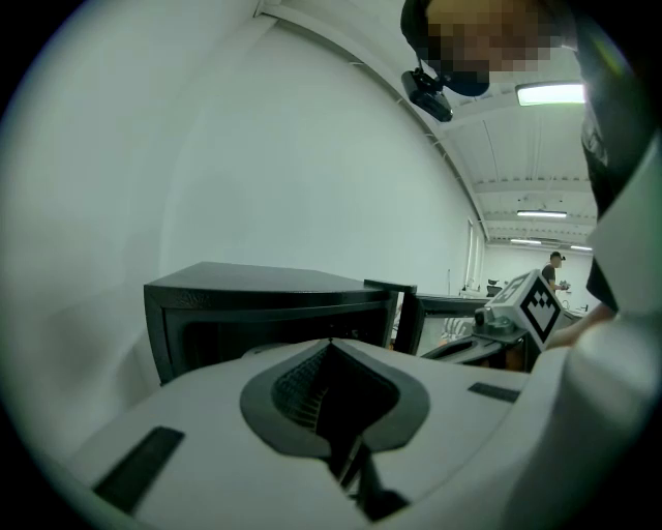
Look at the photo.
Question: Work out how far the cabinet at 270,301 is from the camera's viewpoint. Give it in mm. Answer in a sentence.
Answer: The camera is separated from the cabinet at 270,301 by 160 millimeters.

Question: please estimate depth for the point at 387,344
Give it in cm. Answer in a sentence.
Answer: The point at 387,344 has a depth from the camera of 29.3 centimeters.

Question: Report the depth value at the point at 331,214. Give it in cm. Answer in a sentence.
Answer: The range from the camera to the point at 331,214 is 77.3 centimeters.

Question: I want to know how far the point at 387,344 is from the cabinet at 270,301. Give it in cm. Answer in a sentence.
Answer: In the real scene, the point at 387,344 and the cabinet at 270,301 are separated by 25.8 centimeters, point to point.

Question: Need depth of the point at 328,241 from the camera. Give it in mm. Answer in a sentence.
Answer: The distance from the camera to the point at 328,241 is 778 millimeters.

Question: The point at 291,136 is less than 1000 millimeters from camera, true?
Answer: yes

